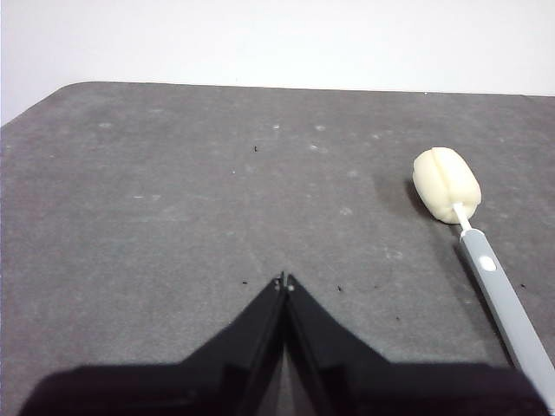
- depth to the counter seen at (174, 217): 36 cm
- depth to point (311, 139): 53 cm
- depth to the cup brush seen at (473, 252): 31 cm
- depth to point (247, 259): 32 cm
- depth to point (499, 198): 42 cm
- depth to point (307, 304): 11 cm
